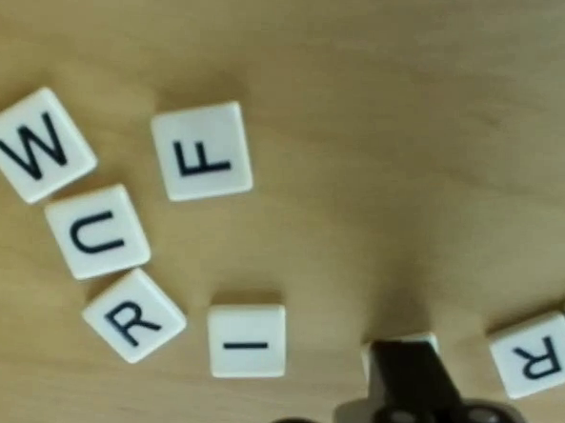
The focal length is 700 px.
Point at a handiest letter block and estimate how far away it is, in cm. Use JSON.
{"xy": [91, 219], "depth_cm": 15.5}
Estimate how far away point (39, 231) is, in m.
0.162
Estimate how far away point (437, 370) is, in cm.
15.0
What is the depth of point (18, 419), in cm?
18.7
